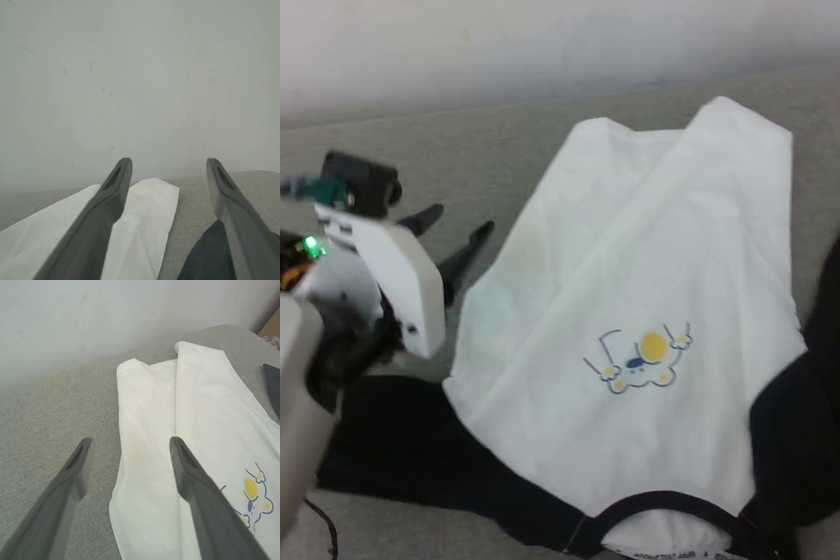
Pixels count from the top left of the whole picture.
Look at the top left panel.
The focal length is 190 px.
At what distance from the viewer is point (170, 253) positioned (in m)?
0.243

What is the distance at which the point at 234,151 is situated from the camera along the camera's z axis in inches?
21.01

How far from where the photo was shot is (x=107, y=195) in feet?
0.274

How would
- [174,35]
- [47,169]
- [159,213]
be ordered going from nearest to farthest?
[159,213] → [174,35] → [47,169]

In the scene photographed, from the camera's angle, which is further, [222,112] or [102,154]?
[102,154]

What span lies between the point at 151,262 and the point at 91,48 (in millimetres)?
471

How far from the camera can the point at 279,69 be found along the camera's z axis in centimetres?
44.8

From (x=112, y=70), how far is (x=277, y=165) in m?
0.552

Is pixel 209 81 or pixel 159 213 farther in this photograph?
pixel 209 81

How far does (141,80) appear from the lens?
1.641ft

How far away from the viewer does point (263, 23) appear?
16.60 inches

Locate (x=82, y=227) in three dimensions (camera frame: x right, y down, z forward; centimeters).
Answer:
(-2.0, 3.1, 6.9)

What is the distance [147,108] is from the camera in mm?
523

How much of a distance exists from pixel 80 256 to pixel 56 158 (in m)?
0.590

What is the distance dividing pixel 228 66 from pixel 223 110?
110mm

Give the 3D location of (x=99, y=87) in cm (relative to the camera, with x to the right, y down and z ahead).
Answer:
(-9.9, -13.2, 51.9)

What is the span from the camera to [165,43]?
46.6 centimetres

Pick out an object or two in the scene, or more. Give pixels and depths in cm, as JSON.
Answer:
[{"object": "white hem", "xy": [140, 218], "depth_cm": 31.4}]
